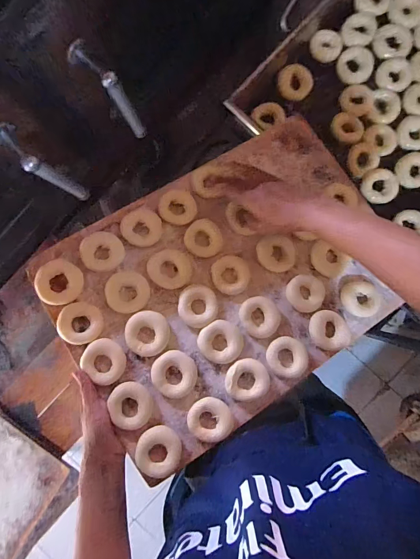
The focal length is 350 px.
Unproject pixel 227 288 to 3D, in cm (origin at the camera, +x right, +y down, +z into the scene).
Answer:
(3.1, 1.6, 60.4)

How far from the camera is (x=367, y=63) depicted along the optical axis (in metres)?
0.745

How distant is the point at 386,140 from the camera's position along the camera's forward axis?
754 millimetres

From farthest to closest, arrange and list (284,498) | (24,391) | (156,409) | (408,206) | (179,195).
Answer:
1. (24,391)
2. (408,206)
3. (179,195)
4. (156,409)
5. (284,498)

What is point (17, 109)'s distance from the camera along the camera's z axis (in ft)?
1.899

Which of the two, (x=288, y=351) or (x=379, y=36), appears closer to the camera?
(x=288, y=351)

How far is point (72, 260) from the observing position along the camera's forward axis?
0.595 m

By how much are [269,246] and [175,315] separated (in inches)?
8.21

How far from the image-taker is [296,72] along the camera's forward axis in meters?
0.754

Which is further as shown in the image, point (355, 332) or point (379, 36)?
point (355, 332)

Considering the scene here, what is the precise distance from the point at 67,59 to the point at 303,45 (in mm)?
516

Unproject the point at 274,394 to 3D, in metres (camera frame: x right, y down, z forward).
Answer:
(0.109, 0.194, 0.585)

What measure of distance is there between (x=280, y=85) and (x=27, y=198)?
61.3 cm

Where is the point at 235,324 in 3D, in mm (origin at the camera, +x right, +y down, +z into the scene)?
(44, 77, 597)

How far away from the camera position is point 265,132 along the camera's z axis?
2.277ft

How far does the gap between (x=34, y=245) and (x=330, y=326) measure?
77.2 centimetres

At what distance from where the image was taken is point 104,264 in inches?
23.84

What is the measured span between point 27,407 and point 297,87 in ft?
3.490

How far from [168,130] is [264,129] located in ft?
1.549

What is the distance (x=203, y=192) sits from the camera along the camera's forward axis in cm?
64.8

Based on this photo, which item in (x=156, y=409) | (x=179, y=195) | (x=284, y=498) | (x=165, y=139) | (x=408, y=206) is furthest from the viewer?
(x=165, y=139)

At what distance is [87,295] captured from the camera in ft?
1.925

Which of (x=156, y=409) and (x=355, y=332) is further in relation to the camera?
(x=355, y=332)
